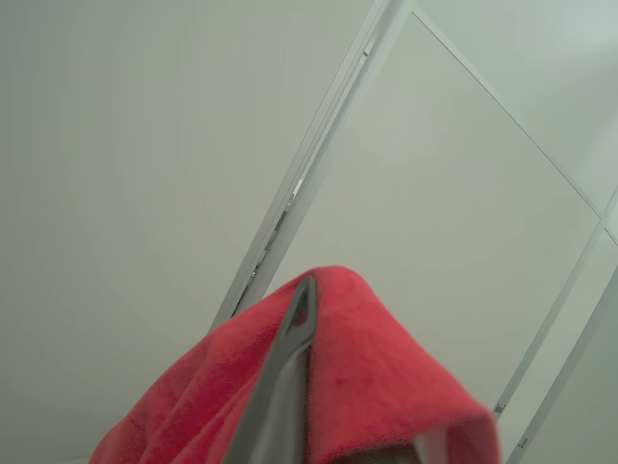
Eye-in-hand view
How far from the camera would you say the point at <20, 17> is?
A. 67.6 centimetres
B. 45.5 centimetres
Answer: B
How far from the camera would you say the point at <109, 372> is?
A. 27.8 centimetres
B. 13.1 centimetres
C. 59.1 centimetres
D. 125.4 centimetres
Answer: C
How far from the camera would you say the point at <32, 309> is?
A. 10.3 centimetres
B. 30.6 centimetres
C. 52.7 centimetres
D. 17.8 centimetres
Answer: C
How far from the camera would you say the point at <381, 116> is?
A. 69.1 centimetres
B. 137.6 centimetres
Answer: A
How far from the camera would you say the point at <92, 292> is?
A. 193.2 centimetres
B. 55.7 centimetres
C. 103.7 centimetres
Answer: B
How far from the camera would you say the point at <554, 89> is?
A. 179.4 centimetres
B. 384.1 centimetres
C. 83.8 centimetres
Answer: C
